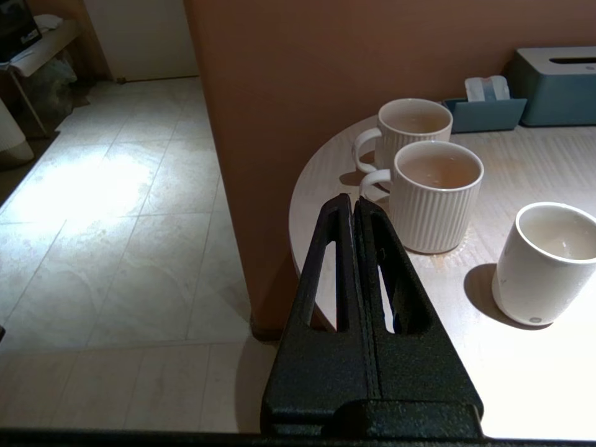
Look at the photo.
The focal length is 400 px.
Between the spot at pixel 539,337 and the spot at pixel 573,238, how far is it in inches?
3.8 inches
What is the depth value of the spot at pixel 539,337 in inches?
14.4 inches
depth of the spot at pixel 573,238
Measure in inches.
14.1 inches
